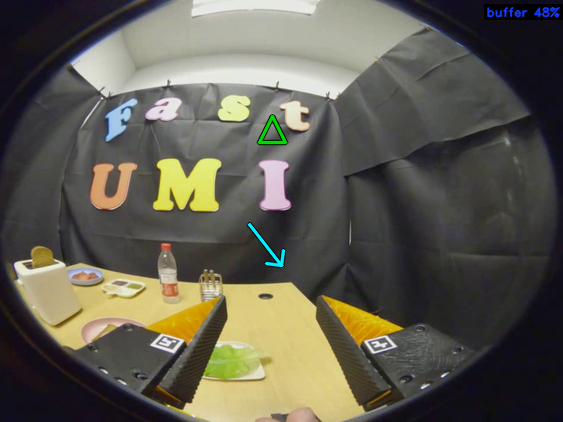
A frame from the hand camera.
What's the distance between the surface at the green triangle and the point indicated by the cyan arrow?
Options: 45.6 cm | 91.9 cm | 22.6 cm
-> 91.9 cm
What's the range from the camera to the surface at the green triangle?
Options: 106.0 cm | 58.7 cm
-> 106.0 cm
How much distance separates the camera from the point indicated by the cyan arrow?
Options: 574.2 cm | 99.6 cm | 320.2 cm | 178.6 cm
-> 99.6 cm
